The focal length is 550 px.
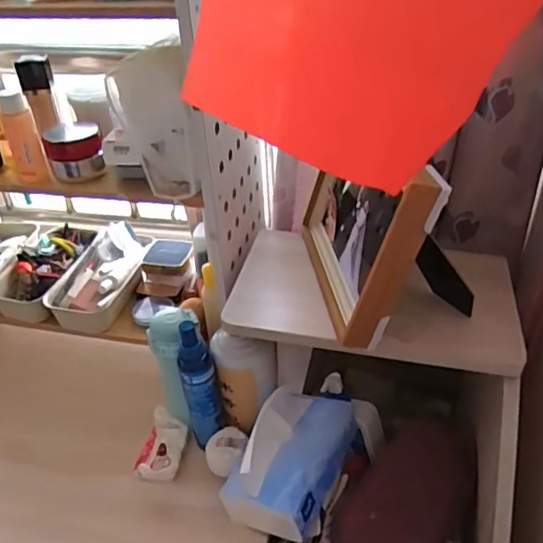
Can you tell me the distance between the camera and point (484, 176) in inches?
28.86

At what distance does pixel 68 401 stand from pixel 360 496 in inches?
18.34

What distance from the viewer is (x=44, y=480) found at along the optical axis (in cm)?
72.7

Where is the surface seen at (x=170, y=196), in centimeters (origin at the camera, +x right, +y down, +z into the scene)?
(-11.4, -8.5, 62.5)

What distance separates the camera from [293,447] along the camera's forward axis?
2.098 feet

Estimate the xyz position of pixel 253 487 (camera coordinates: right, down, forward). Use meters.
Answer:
(-0.020, 0.233, 0.597)

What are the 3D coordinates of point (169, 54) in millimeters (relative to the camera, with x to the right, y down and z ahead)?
(-107, -227, 579)

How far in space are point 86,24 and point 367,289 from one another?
57.5cm

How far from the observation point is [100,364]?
90.9 centimetres

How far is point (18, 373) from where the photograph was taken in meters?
0.902

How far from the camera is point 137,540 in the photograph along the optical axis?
646 millimetres

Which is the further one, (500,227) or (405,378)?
(405,378)

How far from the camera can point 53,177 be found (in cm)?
67.1

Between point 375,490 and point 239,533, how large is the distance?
162 mm

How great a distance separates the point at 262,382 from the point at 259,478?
0.386 ft

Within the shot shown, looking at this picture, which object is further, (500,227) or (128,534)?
(500,227)

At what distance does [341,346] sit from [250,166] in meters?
0.303

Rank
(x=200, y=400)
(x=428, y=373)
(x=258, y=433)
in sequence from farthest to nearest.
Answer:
(x=428, y=373) > (x=200, y=400) > (x=258, y=433)

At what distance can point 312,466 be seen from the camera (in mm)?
619

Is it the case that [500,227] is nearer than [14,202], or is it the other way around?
[500,227]

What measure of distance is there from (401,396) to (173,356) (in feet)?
1.835

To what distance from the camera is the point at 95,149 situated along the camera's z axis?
2.169 feet

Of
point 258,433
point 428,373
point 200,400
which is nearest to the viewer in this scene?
point 258,433
